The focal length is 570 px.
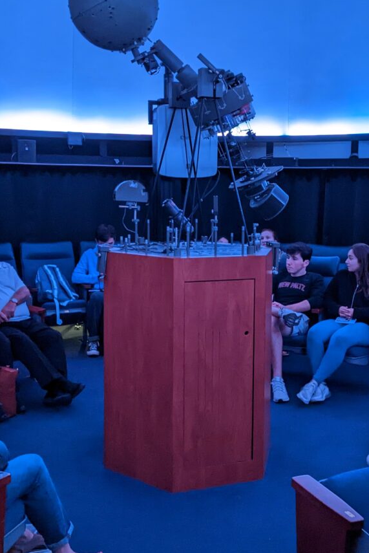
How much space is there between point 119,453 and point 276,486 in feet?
2.51

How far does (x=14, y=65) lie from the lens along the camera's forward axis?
6.38 m

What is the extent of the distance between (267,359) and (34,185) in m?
4.26

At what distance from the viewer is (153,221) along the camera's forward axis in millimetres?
6648

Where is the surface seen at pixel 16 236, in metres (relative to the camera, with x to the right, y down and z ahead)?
(-1.86, -0.44, 6.24)

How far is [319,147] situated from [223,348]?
198 inches

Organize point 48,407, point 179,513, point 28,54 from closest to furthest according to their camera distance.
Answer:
point 179,513 → point 48,407 → point 28,54

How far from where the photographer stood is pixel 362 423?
346 cm

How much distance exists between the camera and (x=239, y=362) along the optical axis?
2.62 metres

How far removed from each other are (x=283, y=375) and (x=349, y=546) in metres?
3.06

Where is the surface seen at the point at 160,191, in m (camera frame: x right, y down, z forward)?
(-0.27, -0.97, 6.42)

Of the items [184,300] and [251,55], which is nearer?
[184,300]

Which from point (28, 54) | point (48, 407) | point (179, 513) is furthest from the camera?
point (28, 54)

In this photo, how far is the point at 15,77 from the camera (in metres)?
6.42

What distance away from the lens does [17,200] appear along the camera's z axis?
620 cm

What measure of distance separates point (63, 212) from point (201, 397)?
4332mm

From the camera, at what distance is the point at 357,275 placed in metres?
4.18

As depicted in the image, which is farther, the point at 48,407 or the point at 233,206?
the point at 233,206

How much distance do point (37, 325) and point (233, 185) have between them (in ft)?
6.44

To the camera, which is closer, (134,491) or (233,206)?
(134,491)

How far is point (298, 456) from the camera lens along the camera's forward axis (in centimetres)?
298

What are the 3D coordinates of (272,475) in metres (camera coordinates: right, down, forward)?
(0.43, 0.96, 2.77)

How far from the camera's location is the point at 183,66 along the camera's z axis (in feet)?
9.45
